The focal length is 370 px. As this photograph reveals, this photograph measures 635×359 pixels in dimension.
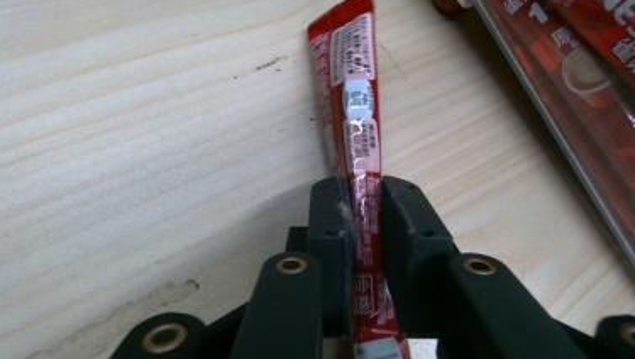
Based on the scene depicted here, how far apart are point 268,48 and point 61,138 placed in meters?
0.07

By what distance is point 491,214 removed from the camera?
0.13 metres

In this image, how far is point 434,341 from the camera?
9.1 centimetres

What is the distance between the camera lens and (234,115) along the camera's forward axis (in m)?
0.12

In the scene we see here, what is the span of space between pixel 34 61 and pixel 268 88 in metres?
0.07

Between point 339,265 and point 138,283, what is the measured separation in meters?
0.06

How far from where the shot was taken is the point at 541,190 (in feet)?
0.43

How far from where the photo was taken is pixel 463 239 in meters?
0.12

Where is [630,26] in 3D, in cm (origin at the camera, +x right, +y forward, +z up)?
(8.0, 9.1, 3.9)

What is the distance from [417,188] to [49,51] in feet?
0.41

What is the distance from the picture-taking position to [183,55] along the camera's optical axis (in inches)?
5.10

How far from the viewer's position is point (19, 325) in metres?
0.10

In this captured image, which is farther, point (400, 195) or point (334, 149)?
point (334, 149)

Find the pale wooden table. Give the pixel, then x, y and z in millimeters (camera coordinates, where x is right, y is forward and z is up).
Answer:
(124, 107), at (-62, 120, 23)

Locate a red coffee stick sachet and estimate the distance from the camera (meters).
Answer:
(356, 141), 0.097 meters

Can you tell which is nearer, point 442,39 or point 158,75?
point 158,75

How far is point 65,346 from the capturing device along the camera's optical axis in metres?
0.10

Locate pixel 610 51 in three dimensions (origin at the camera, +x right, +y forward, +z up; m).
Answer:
(0.080, 0.097, 0.035)
